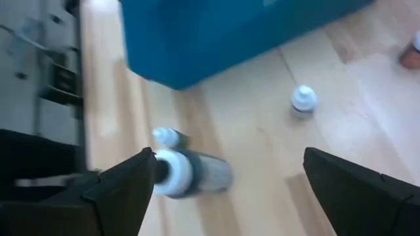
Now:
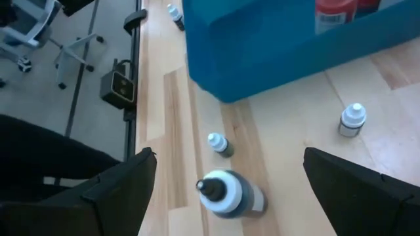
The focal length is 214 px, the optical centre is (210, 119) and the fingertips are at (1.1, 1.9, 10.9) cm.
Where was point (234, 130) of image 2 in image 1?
[188, 121]
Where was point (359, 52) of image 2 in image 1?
[312, 25]
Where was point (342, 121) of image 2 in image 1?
[294, 105]
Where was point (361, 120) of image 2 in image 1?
[310, 104]
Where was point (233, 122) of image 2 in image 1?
[186, 111]
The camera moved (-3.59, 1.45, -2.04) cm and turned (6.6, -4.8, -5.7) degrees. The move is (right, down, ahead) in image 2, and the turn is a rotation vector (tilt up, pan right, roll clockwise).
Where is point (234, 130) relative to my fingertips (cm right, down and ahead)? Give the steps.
Same point in image 1: (188, 121)
Lens distortion: small
With the camera's turn undone = (188, 121) rotated by (-6.6, 4.8, 5.7) degrees = (205, 144)
Disparity in x = 205 − 234 = -29 px
Pixels from centre = 205 − 210 = -5 px
Depth = (focal length × move right − pixels from centre × move ahead) / disparity = (214 × (-3.59) − (-5) × (-2.04)) / (-29) = (-768.26 − 10.2) / (-29) = -778.46 / (-29) = 26.8 cm
Right of the camera = (x − centre x) × depth / focal length = (234 − 210) × 26.8 / 214 = 3.0 cm
Down from the camera = (y − centre y) × depth / focal length = (130 − 119) × 26.8 / 214 = 1.4 cm
From the fingertips = (right, down, depth) − fingertips = (3.0, 1.4, 26.8) − (1.1, 1.9, 10.9) = (1.9, -0.5, 15.9) cm
Would the fingertips close on that exact spot? no
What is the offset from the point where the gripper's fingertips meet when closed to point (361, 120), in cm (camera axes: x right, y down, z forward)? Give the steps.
Same point in image 1: (310, 104)
Lens distortion: small
With the camera's turn undone = (310, 104) rotated by (-6.6, 4.8, 5.7) degrees = (333, 140)
Disparity in x = 333 − 361 = -28 px
Pixels from centre = 333 − 210 = 123 px
Depth = (focal length × move right − pixels from centre × move ahead) / disparity = (214 × (-3.59) − 123 × (-2.04)) / (-28) = (-768.26 − (-250.92)) / (-28) = -517.34 / (-28) = 18.5 cm
Right of the camera = (x − centre x) × depth / focal length = (361 − 210) × 18.5 / 214 = 13.1 cm
Down from the camera = (y − centre y) × depth / focal length = (120 − 119) × 18.5 / 214 = 0.1 cm
From the fingertips = (right, down, depth) − fingertips = (13.1, 0.1, 18.5) − (1.1, 1.9, 10.9) = (12.0, -1.8, 7.6) cm
Would the fingertips close on that exact spot? no
